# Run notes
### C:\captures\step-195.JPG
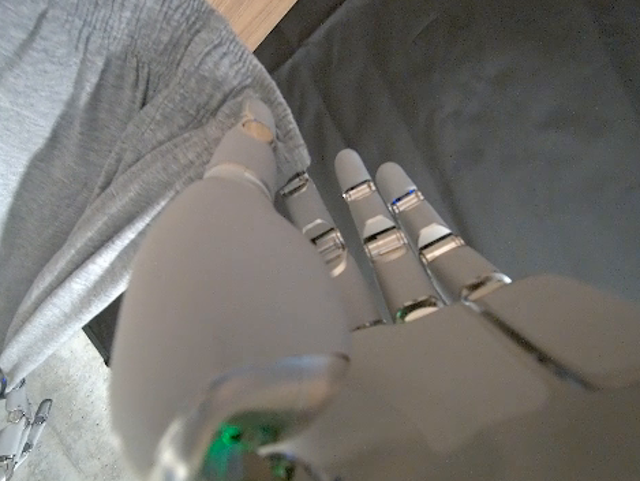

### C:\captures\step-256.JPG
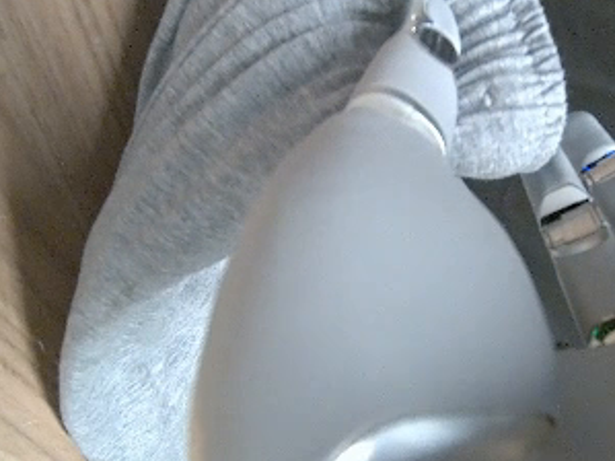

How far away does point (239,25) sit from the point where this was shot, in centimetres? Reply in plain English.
The depth is 13.3 centimeters.
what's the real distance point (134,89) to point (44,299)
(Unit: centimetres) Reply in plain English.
The distance is about 8.4 centimeters.
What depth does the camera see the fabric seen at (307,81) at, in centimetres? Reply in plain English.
About 12.7 centimeters.
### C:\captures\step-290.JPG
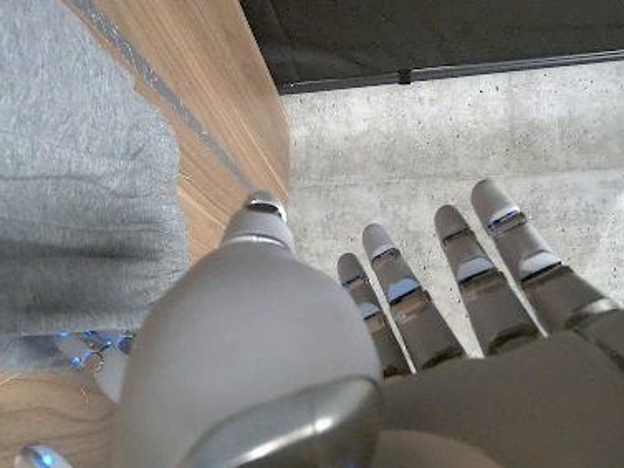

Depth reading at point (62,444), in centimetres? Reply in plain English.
That's 25.8 centimeters.
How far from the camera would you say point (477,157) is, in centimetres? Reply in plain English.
Close to 78.8 centimeters.
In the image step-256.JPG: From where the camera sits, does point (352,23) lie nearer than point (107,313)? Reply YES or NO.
YES
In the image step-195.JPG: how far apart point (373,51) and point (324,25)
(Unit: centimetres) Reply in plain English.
Around 8.1 centimeters, point to point.
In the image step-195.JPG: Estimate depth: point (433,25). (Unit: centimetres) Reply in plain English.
Its depth is about 43.0 centimeters.
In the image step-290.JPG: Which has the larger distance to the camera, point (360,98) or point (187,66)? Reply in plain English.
I think point (360,98).
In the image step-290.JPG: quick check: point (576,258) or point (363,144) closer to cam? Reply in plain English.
Point (576,258) is closer to the camera.
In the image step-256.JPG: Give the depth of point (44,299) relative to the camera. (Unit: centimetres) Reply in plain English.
Approximately 20.7 centimeters.
